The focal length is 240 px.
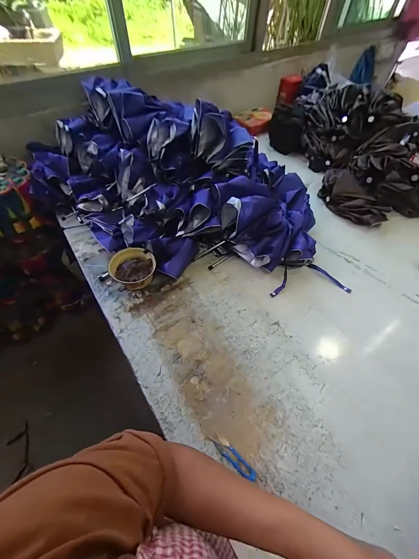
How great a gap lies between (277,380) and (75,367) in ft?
4.335

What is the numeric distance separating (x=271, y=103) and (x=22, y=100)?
1382mm

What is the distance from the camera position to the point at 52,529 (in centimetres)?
14.1

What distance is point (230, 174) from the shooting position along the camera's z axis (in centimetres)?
85.9

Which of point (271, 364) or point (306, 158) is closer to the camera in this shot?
point (271, 364)

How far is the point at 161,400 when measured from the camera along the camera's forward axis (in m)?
0.594

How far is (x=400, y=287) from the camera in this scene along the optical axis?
805 millimetres

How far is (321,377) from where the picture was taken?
0.634 m

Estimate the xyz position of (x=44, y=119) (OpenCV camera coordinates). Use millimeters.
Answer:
(-714, -692, 1045)

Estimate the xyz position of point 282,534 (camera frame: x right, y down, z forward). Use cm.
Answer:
(8.4, 29.3, 27.7)

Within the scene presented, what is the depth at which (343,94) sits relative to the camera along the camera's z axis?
1.177 meters

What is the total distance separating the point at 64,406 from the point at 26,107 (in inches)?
60.50

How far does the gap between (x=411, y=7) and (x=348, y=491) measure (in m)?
2.925

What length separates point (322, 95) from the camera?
1278mm

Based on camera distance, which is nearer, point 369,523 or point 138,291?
point 369,523

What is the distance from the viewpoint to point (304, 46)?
58.02 inches

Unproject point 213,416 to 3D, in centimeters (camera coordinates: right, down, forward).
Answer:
(0.8, 32.7, 57.6)

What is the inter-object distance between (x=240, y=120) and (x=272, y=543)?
1.681 meters

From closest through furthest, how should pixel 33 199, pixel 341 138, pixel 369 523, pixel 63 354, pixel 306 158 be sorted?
pixel 369 523 → pixel 33 199 → pixel 341 138 → pixel 306 158 → pixel 63 354

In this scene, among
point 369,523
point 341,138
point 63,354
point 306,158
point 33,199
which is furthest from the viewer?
point 63,354

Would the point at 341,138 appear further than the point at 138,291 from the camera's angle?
Yes

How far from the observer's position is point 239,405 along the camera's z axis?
590mm

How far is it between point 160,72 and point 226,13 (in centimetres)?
104.9
